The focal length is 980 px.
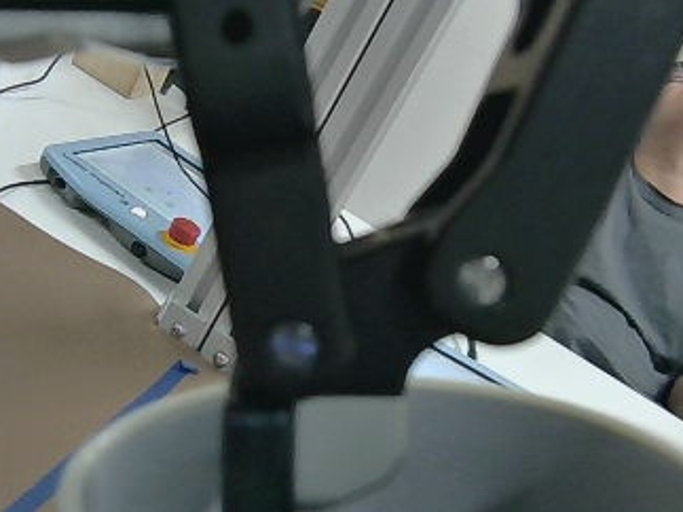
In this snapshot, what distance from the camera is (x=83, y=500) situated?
11.5 centimetres

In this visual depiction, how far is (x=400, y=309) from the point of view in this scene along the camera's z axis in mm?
104

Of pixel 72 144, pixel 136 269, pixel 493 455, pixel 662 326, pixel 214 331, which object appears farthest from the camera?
pixel 662 326

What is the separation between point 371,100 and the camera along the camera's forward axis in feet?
1.786

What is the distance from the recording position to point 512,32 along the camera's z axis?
105mm

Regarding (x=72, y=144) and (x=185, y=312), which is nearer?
(x=185, y=312)

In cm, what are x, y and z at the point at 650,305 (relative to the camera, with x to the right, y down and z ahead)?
(49.4, 8.0, 159.6)

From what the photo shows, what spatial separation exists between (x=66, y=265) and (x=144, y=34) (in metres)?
0.552

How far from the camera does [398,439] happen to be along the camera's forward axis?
0.355 feet

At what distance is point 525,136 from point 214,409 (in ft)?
0.219

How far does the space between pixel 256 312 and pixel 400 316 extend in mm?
15

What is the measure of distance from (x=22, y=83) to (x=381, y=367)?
111.1cm

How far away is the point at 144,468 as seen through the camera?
0.435 feet

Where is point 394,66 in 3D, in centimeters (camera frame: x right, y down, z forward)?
(2.8, -10.3, 53.6)

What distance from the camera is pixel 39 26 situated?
10.0 centimetres

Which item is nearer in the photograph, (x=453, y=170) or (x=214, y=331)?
(x=453, y=170)

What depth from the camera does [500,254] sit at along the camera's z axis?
0.100 metres

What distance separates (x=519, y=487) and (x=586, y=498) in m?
0.011

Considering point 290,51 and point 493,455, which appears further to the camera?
point 493,455

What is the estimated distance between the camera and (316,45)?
54.3 centimetres

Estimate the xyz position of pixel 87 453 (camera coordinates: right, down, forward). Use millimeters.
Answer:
(-32, 25, 122)

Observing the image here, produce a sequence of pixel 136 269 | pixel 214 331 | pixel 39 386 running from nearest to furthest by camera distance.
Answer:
pixel 39 386, pixel 214 331, pixel 136 269
